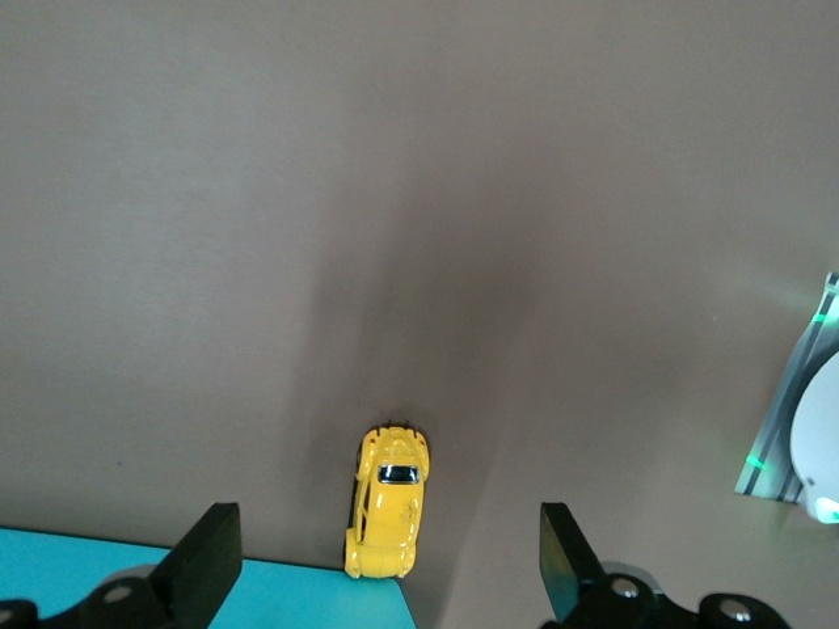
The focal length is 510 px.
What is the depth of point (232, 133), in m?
0.28
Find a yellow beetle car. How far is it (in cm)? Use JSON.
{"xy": [395, 461], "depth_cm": 31.1}
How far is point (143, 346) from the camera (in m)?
0.29
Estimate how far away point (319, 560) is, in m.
0.34
